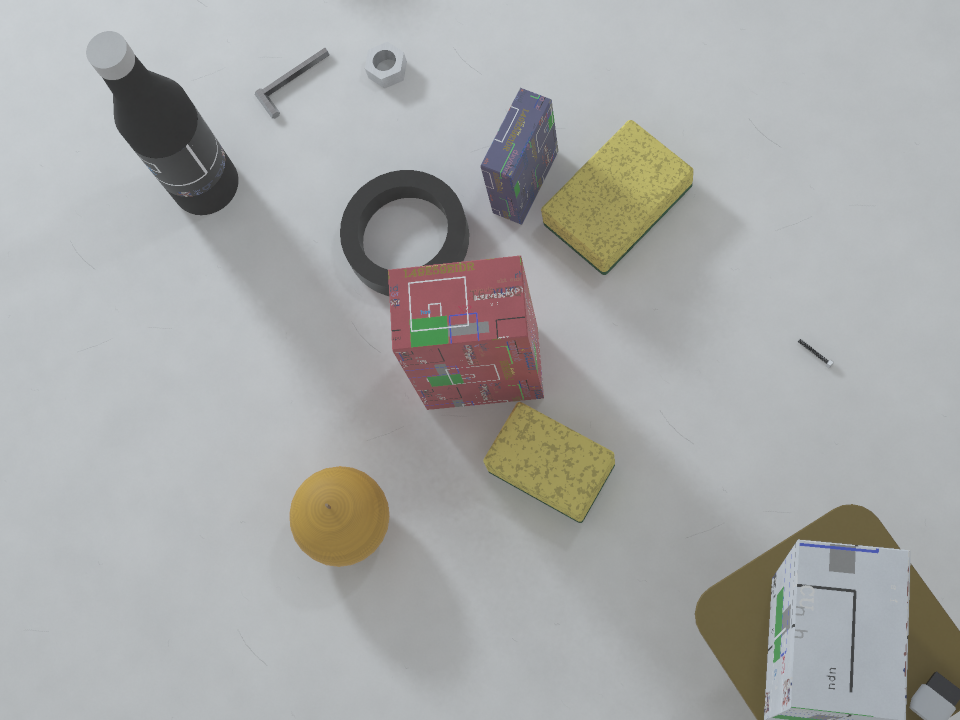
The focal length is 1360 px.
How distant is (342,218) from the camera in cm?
113.9

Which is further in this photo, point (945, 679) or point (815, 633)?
point (945, 679)

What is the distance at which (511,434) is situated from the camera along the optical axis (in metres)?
1.053

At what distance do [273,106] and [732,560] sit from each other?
55.3 centimetres

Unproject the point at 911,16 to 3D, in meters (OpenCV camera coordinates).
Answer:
(0.368, -0.293, 1.160)

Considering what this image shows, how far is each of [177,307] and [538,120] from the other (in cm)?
34.8

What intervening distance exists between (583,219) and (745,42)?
224 millimetres

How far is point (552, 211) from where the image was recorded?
1.111 meters

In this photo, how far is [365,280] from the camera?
112.7 centimetres

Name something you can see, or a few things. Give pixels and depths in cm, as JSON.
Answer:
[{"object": "box", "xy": [520, 156], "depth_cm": 105.8}]

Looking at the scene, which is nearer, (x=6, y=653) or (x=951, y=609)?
(x=951, y=609)

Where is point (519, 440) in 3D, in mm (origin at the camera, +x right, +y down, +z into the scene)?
(31, 62, 1051)

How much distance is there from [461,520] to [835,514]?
0.299 meters

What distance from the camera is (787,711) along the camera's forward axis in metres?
0.762

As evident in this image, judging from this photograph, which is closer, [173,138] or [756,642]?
[756,642]

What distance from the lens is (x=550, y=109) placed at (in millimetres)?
1079

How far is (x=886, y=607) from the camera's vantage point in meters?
0.747

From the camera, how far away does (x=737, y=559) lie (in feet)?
3.425
